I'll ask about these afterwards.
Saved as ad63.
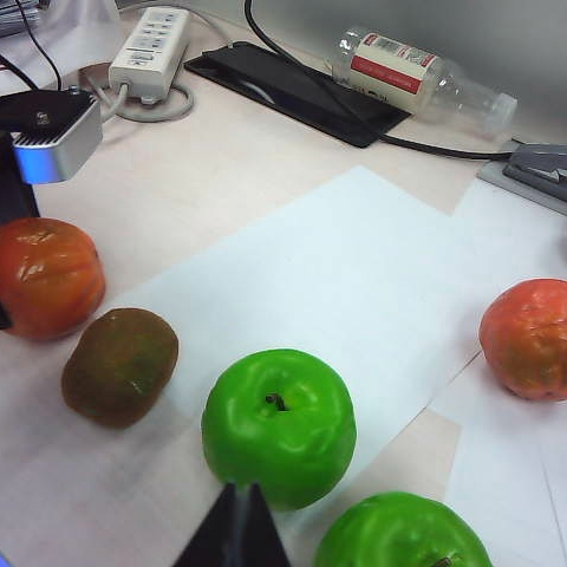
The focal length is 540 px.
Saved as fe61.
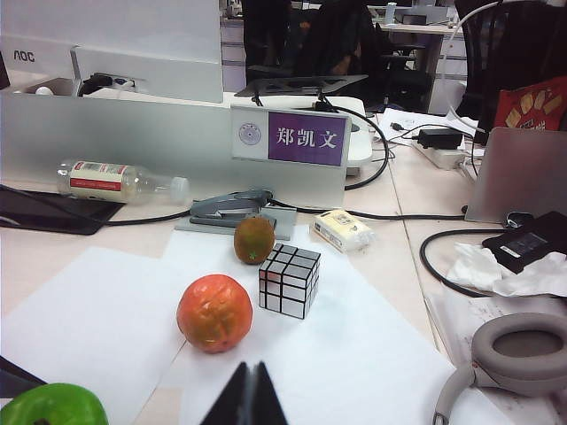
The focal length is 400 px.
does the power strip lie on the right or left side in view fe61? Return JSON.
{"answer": "right"}
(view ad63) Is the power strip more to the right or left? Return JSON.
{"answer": "left"}
